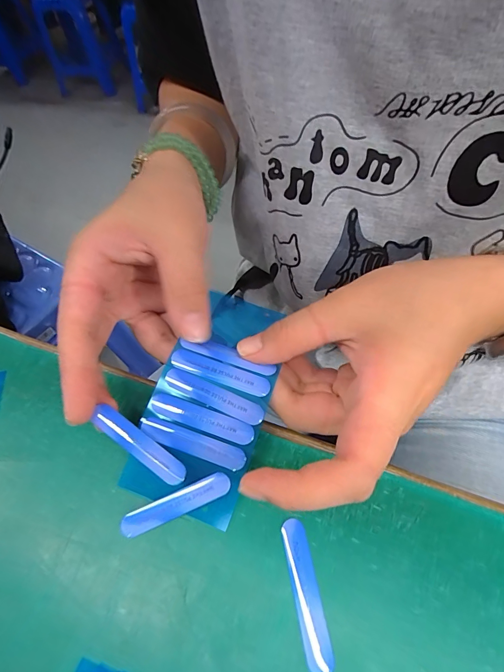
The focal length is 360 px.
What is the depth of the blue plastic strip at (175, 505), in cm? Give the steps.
Edge pixels: (120, 530), (229, 480)
True size ≈ 5.4 cm
Size in pixels = √((229 - 120)² + (530 - 480)²) = 120 px
Distance = focal length × true size / size in pixels = 360 × 5.4 / 120 = 16.2 cm
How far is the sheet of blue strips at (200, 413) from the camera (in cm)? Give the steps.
Edge pixels: (227, 293), (147, 532)
True size ≈ 12.4 cm
Size in pixels = √((227 - 147)² + (532 - 293)²) = 252 px
Distance = focal length × true size / size in pixels = 360 × 12.4 / 252 = 17.7 cm
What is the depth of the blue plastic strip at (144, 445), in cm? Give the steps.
Edge pixels: (95, 410), (183, 480)
True size ≈ 5.0 cm
Size in pixels = √((183 - 95)² + (480 - 410)²) = 112 px
Distance = focal length × true size / size in pixels = 360 × 5.0 / 112 = 16.1 cm
